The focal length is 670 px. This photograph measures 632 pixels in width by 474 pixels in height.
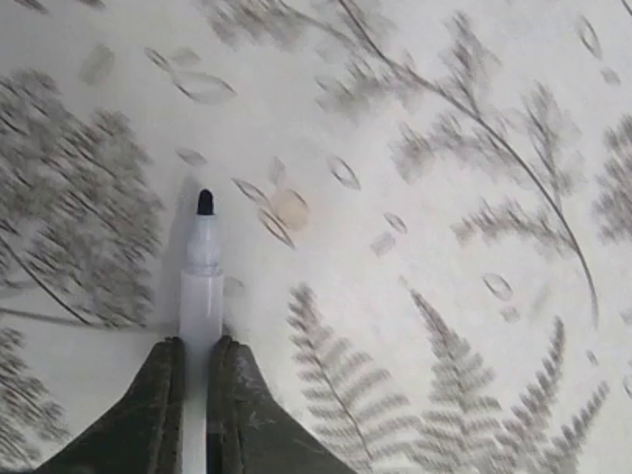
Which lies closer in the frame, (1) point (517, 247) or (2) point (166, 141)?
(2) point (166, 141)

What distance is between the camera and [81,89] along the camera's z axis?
0.409ft

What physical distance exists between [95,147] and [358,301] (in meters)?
0.069

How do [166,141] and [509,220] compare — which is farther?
[509,220]

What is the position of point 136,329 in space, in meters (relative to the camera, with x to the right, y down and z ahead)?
(-0.039, 0.020, 0.142)

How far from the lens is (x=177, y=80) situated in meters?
0.131

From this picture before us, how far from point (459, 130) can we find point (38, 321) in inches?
3.96

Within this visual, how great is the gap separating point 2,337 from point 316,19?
0.300ft

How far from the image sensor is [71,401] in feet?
0.463

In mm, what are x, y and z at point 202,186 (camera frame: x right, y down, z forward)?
(-24, -10, 138)

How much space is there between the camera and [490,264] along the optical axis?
0.555 ft

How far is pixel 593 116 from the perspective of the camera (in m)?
0.167

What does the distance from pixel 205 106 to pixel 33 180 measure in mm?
37

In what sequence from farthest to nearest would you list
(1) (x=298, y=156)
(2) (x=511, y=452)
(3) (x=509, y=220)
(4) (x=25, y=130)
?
(2) (x=511, y=452) > (3) (x=509, y=220) > (1) (x=298, y=156) > (4) (x=25, y=130)

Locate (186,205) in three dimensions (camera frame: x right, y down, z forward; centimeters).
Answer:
(-2.7, -0.7, 13.8)

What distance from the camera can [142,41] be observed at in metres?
0.126

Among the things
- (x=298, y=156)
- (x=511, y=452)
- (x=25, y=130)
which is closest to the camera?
(x=25, y=130)

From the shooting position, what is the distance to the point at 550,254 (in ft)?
0.572

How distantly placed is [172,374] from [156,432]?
28 mm

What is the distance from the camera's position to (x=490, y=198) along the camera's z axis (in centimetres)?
16.4

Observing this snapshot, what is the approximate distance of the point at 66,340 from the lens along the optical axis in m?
0.137

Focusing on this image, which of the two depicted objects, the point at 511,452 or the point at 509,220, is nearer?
the point at 509,220
